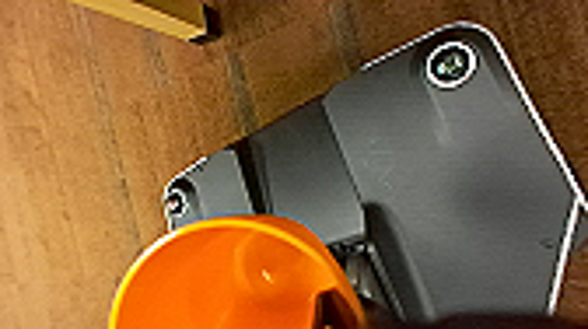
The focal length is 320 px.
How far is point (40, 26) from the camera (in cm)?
129.8
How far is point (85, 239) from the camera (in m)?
1.290
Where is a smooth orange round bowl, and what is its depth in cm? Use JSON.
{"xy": [236, 271], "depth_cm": 17.2}
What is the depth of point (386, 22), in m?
0.689
